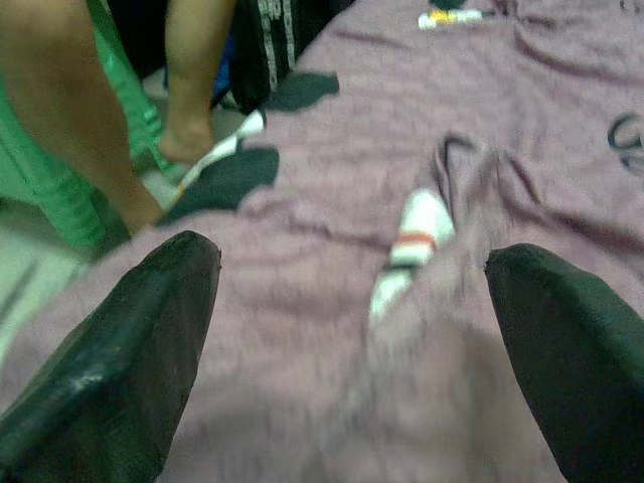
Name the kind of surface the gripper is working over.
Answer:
It is working over a surface covered with a wrinkled, mauve cloth that has dark printed shapes.
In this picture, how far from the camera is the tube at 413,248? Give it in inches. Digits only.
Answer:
6.4
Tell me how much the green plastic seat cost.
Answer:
I can't tell what the green plastic seat cost from the photo.
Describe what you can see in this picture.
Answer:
Two dark gripper fingers reach over a wrinkled, purplish cloth with a white tube-like object that has red and dark bands, while someone's bare legs and a green plastic seat show at the upper left.
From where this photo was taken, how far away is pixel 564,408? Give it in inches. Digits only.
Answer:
2.8
